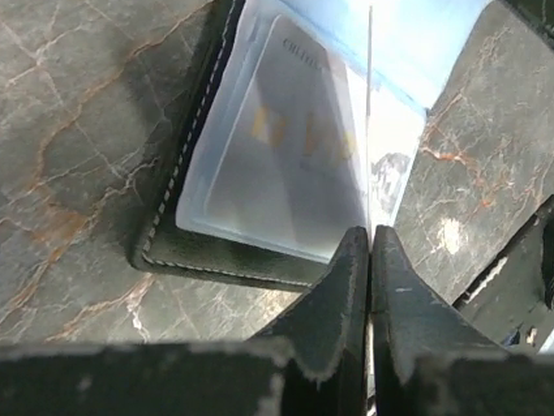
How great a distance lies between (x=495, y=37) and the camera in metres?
0.241

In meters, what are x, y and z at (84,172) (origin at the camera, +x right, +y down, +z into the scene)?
(-0.041, -0.008, 0.131)

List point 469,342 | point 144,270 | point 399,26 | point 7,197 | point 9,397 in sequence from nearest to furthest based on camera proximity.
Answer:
1. point 9,397
2. point 469,342
3. point 7,197
4. point 144,270
5. point 399,26

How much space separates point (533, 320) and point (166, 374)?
37.5 cm

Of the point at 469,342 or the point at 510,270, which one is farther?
the point at 510,270

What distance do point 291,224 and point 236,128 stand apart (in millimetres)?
38

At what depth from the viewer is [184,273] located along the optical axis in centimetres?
15.8

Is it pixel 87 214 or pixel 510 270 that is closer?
pixel 87 214

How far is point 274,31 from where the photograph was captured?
153 mm

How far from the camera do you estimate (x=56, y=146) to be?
0.126 meters

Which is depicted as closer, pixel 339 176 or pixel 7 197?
pixel 7 197

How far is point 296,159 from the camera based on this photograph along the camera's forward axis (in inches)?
6.65

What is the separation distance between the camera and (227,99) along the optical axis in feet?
0.493

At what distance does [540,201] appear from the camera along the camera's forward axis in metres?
0.330

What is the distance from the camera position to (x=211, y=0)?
140 millimetres

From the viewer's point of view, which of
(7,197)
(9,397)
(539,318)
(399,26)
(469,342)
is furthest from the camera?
(539,318)

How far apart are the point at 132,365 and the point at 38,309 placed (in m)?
0.107

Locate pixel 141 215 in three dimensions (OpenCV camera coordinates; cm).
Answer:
(-3.2, 0.2, 14.4)

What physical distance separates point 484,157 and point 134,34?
18.7 centimetres

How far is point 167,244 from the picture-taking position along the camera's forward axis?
15.1 centimetres

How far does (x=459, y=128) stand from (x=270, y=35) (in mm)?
120

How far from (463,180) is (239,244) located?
0.132m

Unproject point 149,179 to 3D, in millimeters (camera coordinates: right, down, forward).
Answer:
(-30, -7, 142)
